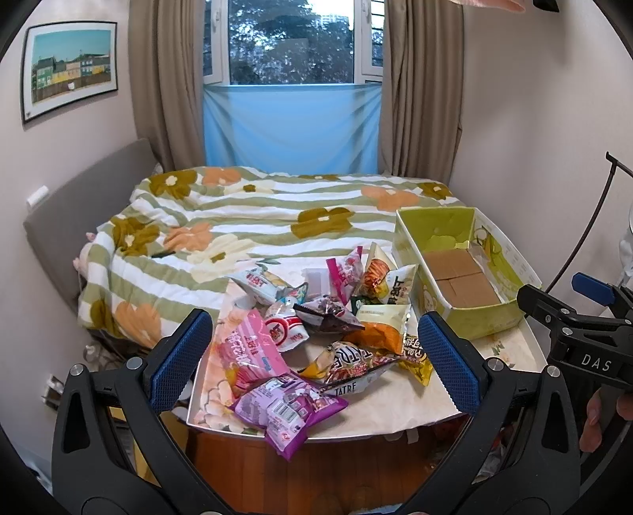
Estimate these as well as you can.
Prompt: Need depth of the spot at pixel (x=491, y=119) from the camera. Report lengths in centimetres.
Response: About 98.3 cm from the camera.

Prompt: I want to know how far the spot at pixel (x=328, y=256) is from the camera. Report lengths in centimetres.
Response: It's about 87.3 cm away.

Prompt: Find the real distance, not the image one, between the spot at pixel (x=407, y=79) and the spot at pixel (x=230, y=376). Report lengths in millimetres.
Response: Approximately 1632 mm.

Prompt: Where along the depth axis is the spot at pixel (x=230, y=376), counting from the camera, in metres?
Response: 0.321 m.

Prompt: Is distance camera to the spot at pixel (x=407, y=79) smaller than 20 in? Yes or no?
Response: no

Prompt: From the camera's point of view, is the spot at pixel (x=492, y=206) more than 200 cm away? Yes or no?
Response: no

